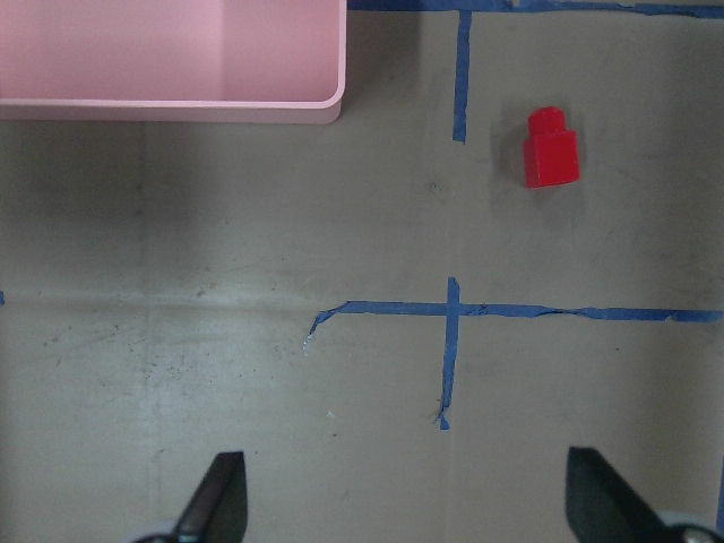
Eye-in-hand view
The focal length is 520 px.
Q: Need depth of point <37, 517> from the camera. I need it in centimeters.
A: 45.3 centimetres
Q: Need depth of point <583, 163> from the camera. I need it in centimeters.
A: 41.7 centimetres
Q: Need depth of point <102, 157> from the camera. I need it in centimeters.
A: 42.1 centimetres
Q: Need depth of point <413, 205> from the camera. I need it in centimeters.
A: 42.2 centimetres
Q: Need depth of point <32, 147> from the camera. I need it in centimeters.
A: 42.1 centimetres
Q: Need depth of point <246, 450> from the camera. I need it in centimeters.
A: 44.4 centimetres
